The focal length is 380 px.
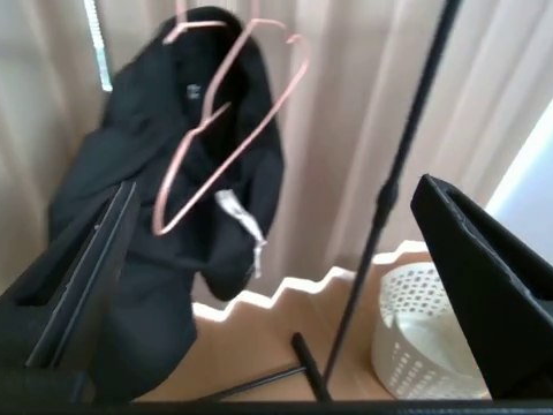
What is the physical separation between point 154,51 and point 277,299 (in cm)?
121.9

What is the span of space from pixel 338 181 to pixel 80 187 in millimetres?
988

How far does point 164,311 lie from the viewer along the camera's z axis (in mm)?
485

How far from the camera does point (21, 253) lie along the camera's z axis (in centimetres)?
92.7

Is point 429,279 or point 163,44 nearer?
point 163,44

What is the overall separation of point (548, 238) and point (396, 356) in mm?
835

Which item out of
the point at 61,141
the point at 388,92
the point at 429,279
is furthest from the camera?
the point at 429,279

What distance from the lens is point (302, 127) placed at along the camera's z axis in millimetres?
1070

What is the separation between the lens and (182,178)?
43.6 cm

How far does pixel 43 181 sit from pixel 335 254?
106.3 centimetres

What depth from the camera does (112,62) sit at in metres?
0.732

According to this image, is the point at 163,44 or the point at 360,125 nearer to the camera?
the point at 163,44

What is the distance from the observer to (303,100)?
3.362ft

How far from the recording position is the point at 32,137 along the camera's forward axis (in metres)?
0.755

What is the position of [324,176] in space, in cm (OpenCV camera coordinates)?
(14.6, -9.6, 121.5)

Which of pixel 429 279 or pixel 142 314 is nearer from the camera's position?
pixel 142 314

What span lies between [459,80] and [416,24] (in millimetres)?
256

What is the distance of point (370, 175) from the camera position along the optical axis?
4.209ft

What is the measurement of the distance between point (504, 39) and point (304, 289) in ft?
3.442

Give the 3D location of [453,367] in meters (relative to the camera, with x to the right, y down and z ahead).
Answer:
(0.589, 0.536, 1.307)

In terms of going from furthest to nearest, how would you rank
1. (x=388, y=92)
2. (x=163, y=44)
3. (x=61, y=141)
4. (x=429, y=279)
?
(x=429, y=279), (x=388, y=92), (x=61, y=141), (x=163, y=44)

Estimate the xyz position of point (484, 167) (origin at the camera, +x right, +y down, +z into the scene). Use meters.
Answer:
(0.763, -0.147, 1.454)

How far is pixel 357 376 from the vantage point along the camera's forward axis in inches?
50.80
